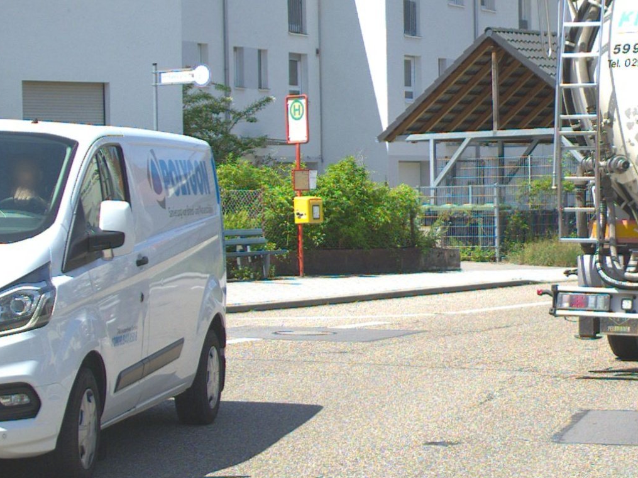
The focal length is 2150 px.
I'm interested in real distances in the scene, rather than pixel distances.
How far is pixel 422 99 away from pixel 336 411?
43.2 metres

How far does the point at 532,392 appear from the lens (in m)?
17.3

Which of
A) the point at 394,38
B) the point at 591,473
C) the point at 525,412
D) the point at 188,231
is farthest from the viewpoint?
the point at 394,38

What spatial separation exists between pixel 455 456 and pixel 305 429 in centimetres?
170

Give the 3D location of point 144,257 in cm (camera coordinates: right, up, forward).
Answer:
(-95, -10, 1182)

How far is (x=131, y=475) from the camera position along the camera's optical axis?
11999 millimetres

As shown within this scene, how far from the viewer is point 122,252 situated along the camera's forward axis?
1173 cm

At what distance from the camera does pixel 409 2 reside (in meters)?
57.8

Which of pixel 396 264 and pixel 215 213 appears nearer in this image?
pixel 215 213

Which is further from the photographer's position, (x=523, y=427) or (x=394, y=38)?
(x=394, y=38)

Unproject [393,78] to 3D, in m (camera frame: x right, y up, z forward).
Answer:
(2.00, 4.26, 57.64)

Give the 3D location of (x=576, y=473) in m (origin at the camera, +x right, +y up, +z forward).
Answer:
(1.47, -1.33, 12.27)

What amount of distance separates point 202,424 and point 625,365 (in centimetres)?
622

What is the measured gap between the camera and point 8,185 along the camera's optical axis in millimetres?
12935

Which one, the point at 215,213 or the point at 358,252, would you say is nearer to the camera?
the point at 215,213

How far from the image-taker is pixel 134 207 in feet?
38.4

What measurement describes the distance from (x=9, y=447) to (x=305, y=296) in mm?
18934

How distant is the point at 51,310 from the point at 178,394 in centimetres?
255

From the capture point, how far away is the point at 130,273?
39.2 feet

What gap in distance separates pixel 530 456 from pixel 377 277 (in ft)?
71.2

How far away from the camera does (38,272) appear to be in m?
11.1

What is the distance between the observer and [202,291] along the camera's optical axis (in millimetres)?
13598

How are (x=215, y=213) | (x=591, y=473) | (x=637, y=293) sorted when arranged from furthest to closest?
(x=637, y=293) > (x=215, y=213) > (x=591, y=473)
